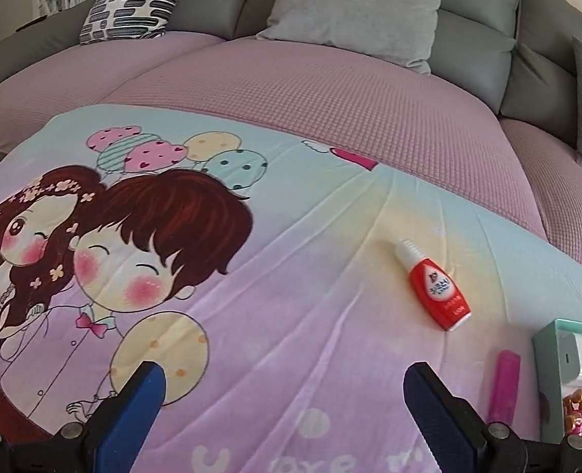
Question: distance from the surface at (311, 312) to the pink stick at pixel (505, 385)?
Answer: 14.9 centimeters

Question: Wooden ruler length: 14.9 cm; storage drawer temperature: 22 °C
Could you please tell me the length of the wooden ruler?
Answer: The wooden ruler is 14.9 cm long.

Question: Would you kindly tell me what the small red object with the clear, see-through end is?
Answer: It appears to be a small bottle or tube with a red wrapper and a clear end.

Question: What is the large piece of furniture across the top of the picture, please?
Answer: A pink sofa.

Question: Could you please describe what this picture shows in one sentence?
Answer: A surface printed with cartoon children holds a small red object with a clear end, a pink stick-like item and part of a green-edged container, with a pink sofa behind and dark gripper fingers in front.

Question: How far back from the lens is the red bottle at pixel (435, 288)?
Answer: 20.0 centimeters

